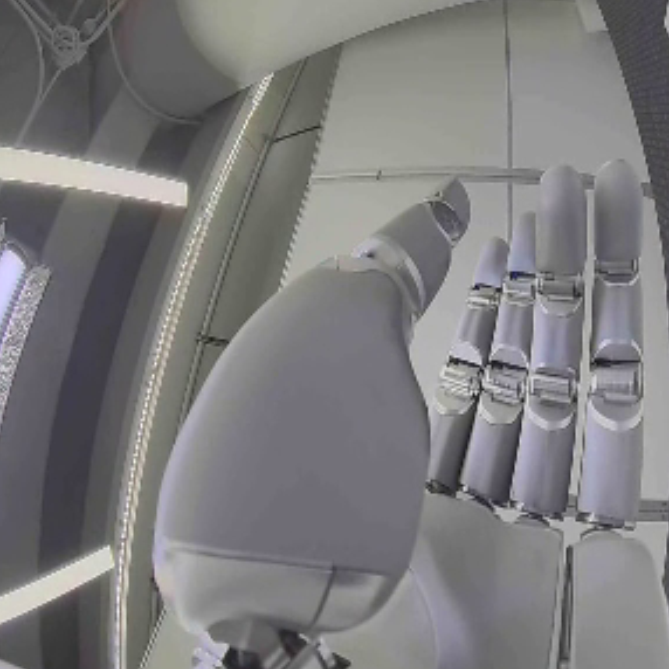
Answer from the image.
Input: Let me know the depth of the spot at [464, 45]. I need it in centimeters. Number only.
Output: 105.9
Input: Which is the more faraway one, the spot at [550, 92] or the spot at [113, 417]?
Output: spot at [113, 417]
Input: Checking: how far is the spot at [412, 106] from my camera right now in centimeters? Number only.
Output: 114.0
Input: Depth estimate for the spot at [656, 340], please. I need it in centimeters. Number only.
Output: 61.5
